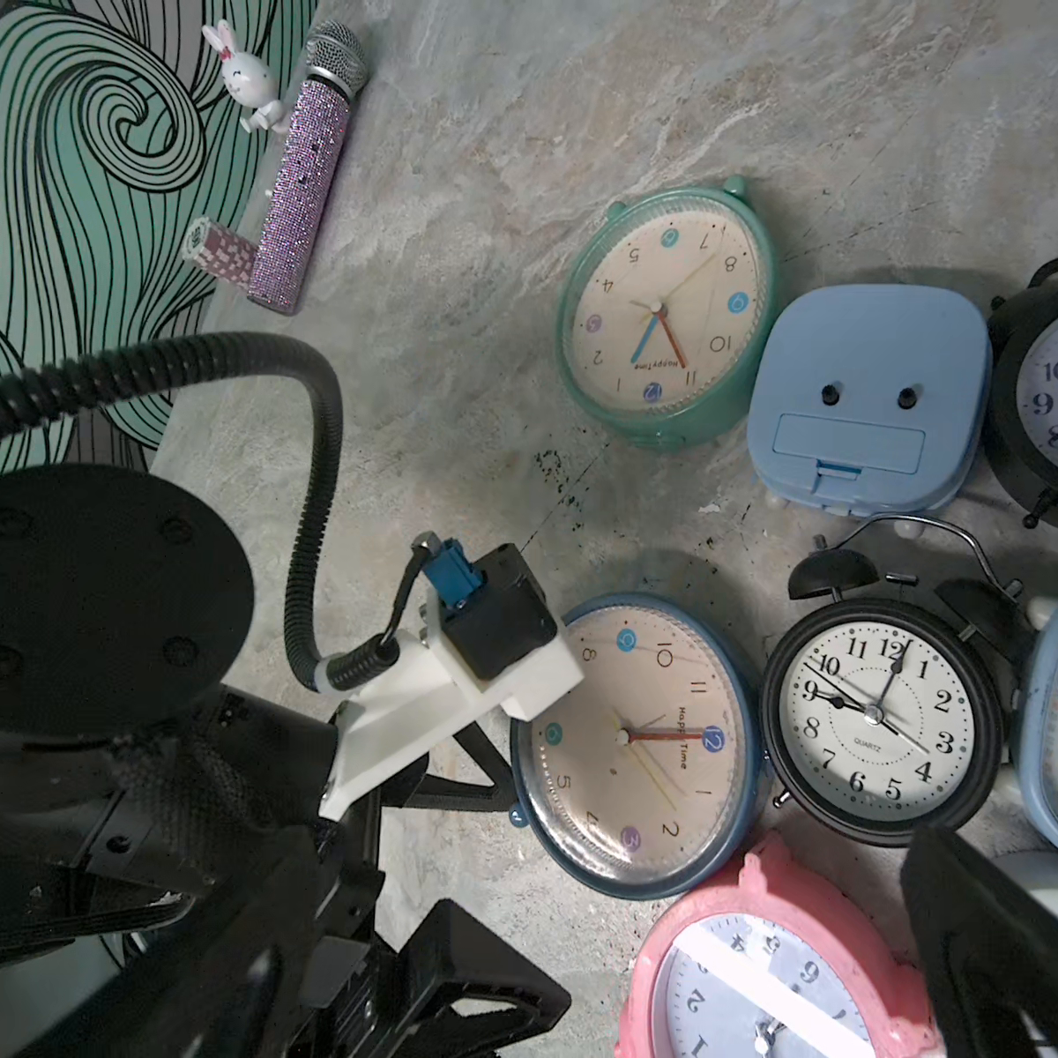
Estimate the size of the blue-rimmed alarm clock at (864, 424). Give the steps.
Actual span ≈ 9.3 cm
Edges: (849, 514), (888, 285)
Span in pixels = √((888 - 849)² + (514 - 285)²) = 232 px
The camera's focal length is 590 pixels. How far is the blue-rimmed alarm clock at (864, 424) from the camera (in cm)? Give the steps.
Depth = focal length × actual span / span in pixels = 590 × 9.3 / 232 = 23.7 cm
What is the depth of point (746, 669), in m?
0.279
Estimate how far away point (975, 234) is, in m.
0.276
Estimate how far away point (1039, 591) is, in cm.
23.7
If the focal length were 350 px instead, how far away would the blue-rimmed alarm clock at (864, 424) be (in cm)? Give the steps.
Depth = focal length × actual span / span in pixels = 350 × 9.3 / 232 = 14.0 cm
